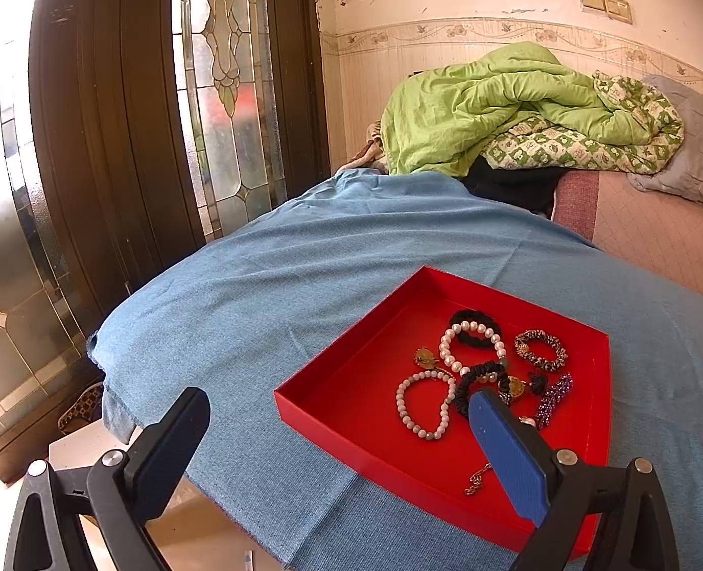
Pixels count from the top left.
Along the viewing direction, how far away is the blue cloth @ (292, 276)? roughly 404 millimetres
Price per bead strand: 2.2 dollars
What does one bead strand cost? 2.2 dollars
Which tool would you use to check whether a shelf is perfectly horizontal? A spirit level
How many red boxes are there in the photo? There is one red box.
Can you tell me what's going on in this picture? A gripper is reaching toward a shallow red box of bracelets and other jewellery on a blue cloth, with rumpled bedding and dark-framed leaded glass panels in the background.
